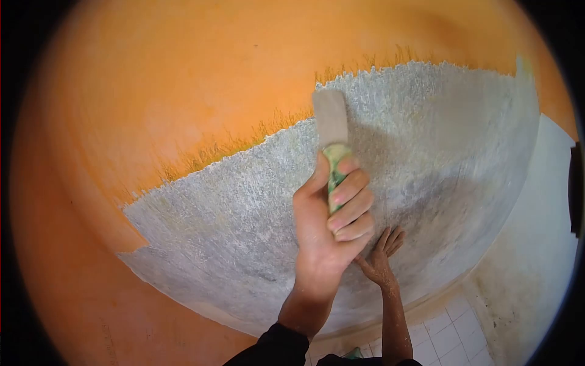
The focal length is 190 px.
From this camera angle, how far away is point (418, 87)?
0.218m

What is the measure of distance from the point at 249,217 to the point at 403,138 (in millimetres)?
303

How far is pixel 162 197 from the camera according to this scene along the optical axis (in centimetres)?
27.3

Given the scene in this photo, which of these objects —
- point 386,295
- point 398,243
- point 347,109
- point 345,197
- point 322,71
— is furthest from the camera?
point 398,243

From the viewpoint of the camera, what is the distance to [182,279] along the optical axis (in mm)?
445

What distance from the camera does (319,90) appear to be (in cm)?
21.7

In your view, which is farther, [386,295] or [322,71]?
[386,295]

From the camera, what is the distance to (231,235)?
346 mm

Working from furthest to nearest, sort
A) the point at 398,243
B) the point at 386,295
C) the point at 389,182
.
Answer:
1. the point at 398,243
2. the point at 386,295
3. the point at 389,182

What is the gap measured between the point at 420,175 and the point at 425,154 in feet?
0.155

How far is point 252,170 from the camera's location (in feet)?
0.890

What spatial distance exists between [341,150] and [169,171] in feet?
0.845

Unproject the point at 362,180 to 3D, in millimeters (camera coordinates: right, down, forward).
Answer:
(68, -10, 185)

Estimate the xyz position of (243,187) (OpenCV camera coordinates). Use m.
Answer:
(-0.083, -0.004, 0.286)

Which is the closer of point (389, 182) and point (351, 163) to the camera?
point (351, 163)

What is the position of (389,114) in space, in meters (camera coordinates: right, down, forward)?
(0.142, -0.115, 0.244)

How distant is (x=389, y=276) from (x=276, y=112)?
439 millimetres

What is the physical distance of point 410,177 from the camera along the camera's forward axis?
0.319 m

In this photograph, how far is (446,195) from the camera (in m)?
0.375

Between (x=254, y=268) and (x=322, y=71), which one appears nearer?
(x=322, y=71)

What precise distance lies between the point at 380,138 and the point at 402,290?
2.830 feet

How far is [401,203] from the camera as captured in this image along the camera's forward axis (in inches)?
14.05

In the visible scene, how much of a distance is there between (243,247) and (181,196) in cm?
16.7
